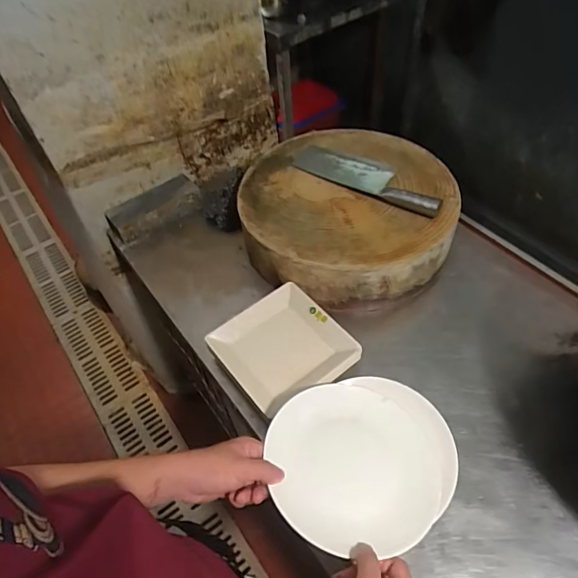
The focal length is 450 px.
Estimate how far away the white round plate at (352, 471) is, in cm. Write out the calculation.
Edge pixels: (264, 457), (437, 457)
Physical span ≈ 22.1 cm
Apparent span = 437 − 264 = 173 px
Depth = focal length × physical span ÷ apparent span = 450 × 22.1 ÷ 173 = 57.5 cm
